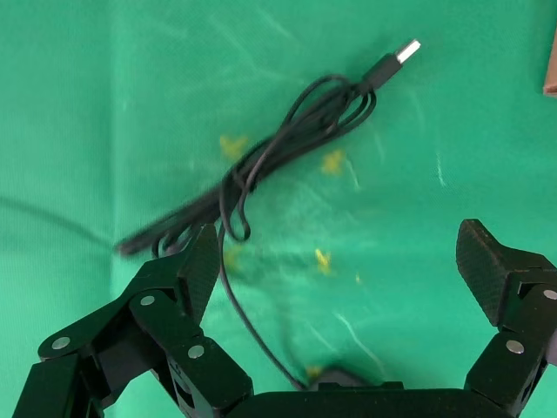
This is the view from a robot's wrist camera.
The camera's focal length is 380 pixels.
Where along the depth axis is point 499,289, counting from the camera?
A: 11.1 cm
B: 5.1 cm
A
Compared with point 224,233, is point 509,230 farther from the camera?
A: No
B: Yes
B
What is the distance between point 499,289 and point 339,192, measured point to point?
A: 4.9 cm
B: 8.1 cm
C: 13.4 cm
C
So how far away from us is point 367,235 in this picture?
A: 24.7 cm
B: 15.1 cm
A
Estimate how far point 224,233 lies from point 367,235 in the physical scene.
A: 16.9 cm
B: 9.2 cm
B
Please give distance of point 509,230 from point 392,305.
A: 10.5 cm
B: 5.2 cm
A
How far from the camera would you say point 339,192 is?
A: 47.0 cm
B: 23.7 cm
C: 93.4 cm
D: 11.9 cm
B
